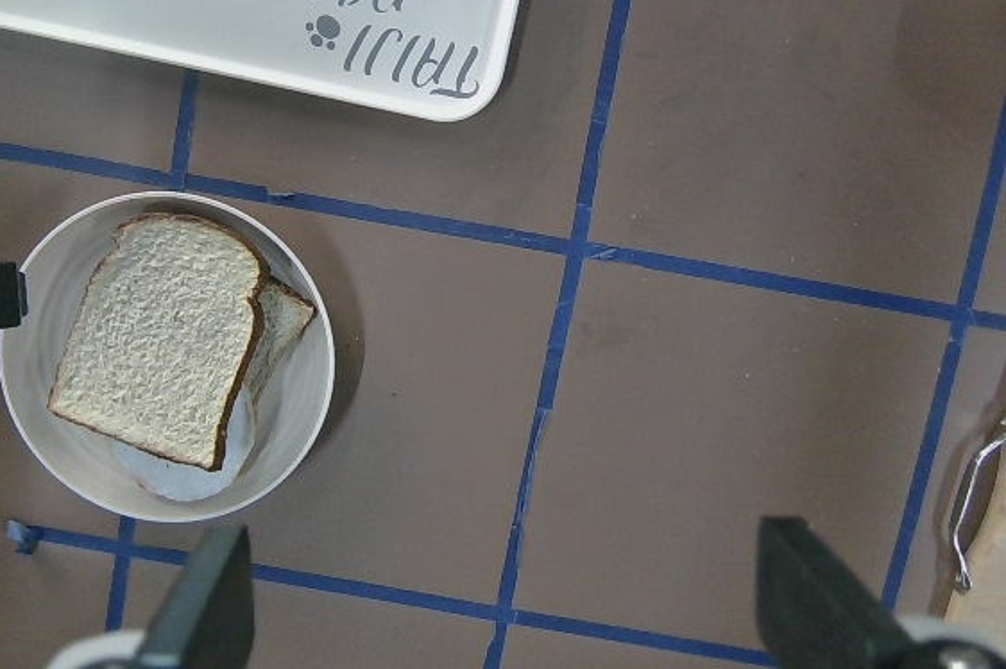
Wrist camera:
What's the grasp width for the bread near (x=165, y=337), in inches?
Approximately 4.1 in.
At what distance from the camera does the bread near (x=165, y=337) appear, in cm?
It's roughly 48.0 cm from the lens.
